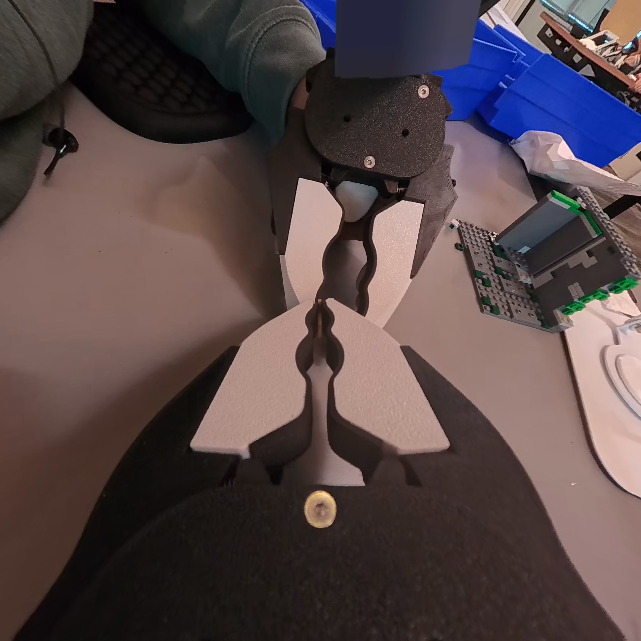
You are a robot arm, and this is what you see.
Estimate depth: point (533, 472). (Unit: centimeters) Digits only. 18.8
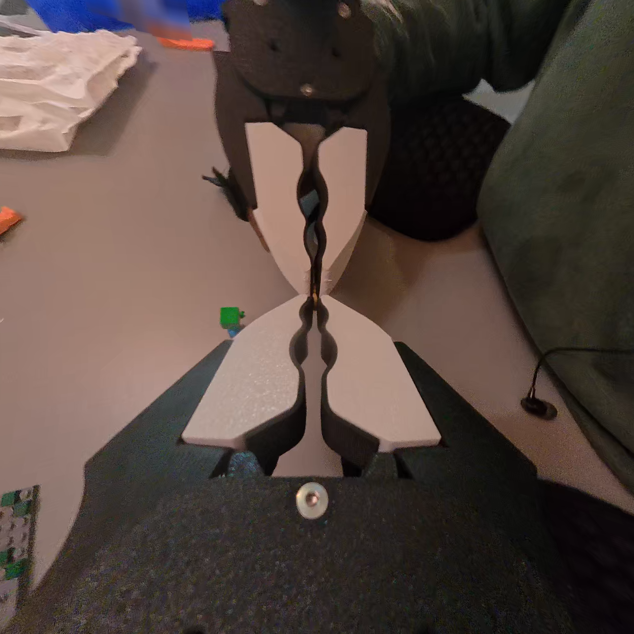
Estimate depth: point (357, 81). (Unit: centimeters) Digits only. 13.4
